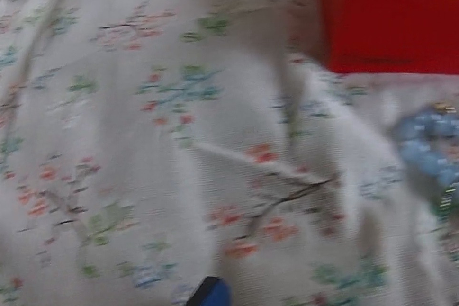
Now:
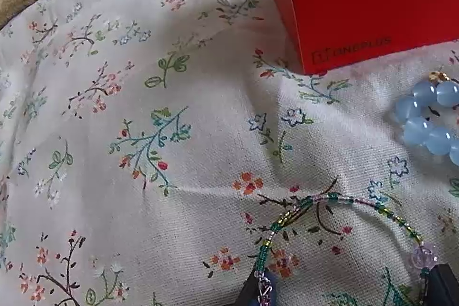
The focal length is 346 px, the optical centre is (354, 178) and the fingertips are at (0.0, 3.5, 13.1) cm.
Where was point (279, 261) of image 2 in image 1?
[276, 227]
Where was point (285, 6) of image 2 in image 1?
[328, 1]
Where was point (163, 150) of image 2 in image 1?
[189, 105]
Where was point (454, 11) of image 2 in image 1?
out of view
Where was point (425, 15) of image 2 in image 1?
[448, 51]
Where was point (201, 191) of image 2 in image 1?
[218, 151]
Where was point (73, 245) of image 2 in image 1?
[85, 171]
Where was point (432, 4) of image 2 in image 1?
[458, 44]
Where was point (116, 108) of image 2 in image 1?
[149, 52]
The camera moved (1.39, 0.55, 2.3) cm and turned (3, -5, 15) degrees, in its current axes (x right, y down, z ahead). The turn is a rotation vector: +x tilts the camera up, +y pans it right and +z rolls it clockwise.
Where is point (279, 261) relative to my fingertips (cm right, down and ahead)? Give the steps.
In image 1: (276, 227)
Lens distortion: small
Corrected for the turn = (276, 227) rotated by (-3, 5, -15) degrees = (324, 259)
Shift in x = 324 - 279 = 45 px
Pixels from centre = 324 - 354 = -30 px
Depth = (focal length × move right - pixels from centre × move ahead) / shift = (346 × 1.39 - (-30) × 2.3) / 45 = (480.94 - (-69)) / 45 = 549.94 / 45 = 12.2 cm
Right of the camera = (x - centre x) × depth / focal length = (279 - 354) × 12.2 / 346 = -2.6 cm
Down from the camera = (y - centre y) × depth / focal length = (261 - 178) × 12.2 / 346 = 2.9 cm
Offset = (right, down, depth) - fingertips = (-2.6, 2.9, 12.2) - (0.0, 3.5, 13.1) = (-2.6, -0.6, -0.9) cm
Between the fingers? maybe
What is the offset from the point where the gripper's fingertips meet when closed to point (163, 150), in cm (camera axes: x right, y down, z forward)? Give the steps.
In image 1: (189, 105)
Lens distortion: too large to triangulate
Depth by eye ≈ 14.0 cm
Right of the camera ≈ -8.7 cm
Down from the camera ≈ -1.3 cm
Offset = (right, down, depth) - fingertips = (-8.7, -1.3, 14.0) - (0.0, 3.5, 13.1) = (-8.7, -4.8, 0.9) cm
Between the fingers? no
